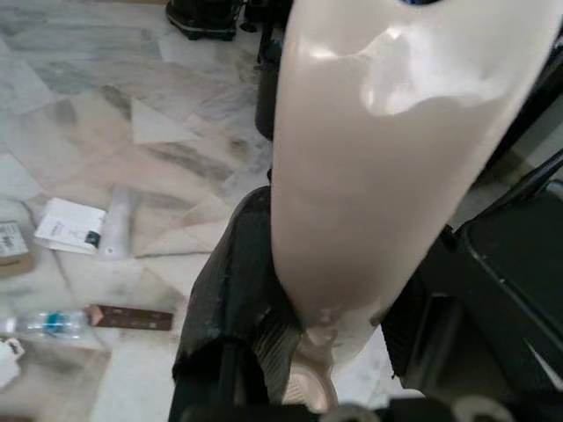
the spot at (46,362) depth (millimeters): 682
depth gap the spot at (160,222) vs the spot at (533,185) (millimeters): 173
the spot at (13,104) depth (from camera) (millimeters): 1101
depth at the spot at (503,400) (millimeters): 66
nearest pick (the spot at (180,189), the spot at (141,358)): spot at (141,358)
spatial distance the spot at (46,362) to the spot at (503,400) (millimeters): 832
